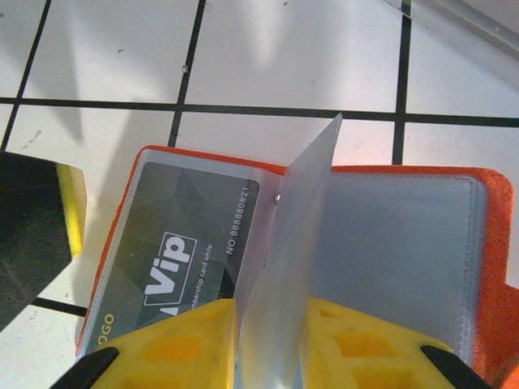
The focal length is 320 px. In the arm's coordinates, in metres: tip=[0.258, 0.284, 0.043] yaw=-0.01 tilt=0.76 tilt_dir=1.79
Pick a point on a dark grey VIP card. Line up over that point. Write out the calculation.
Dark grey VIP card: at (182, 244)
Going straight down, the gripper lands at: (266, 316)
Gap right in the picture ≈ -0.038 m
Gap up in the picture ≈ 0.026 m
Picture right, in the arm's axes = (cos(yaw), sin(yaw)) = (cos(-0.01), sin(-0.01)) = (1.000, -0.010)
Picture up, in the arm's axes = (-sin(yaw), cos(yaw)) = (0.010, 1.000)
Move = gap right · picture right + gap up · picture up = -0.038 · (1.000, -0.010) + 0.026 · (0.010, 1.000) = (-0.038, 0.026) m
New position = tip + move = (0.258, 0.284) + (-0.038, 0.026) = (0.220, 0.310) m
Length of the move = √((-0.038)² + 0.026²) = 0.046 m
Lined up before moving (within 0.02 m)? 0.046 ≥ 0.02, so no
